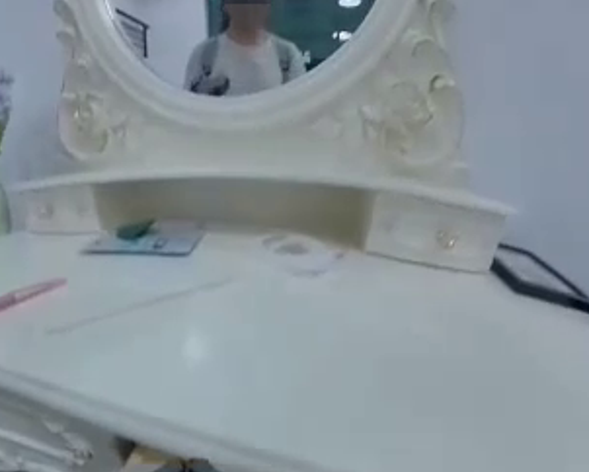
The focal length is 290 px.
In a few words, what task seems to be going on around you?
Possibly tidying a dressing table
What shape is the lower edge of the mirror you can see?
The mirror's lower edge is curved, like part of a circle or oval.
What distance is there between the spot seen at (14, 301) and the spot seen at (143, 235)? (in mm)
196 millimetres
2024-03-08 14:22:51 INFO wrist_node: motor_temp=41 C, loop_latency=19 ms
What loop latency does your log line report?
The log line reports a loop latency of 19 ms.
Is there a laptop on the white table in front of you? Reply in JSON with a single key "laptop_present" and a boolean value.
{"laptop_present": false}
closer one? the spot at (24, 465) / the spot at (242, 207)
the spot at (24, 465)
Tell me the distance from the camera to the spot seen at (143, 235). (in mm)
371 millimetres
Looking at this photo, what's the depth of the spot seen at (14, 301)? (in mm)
192 millimetres
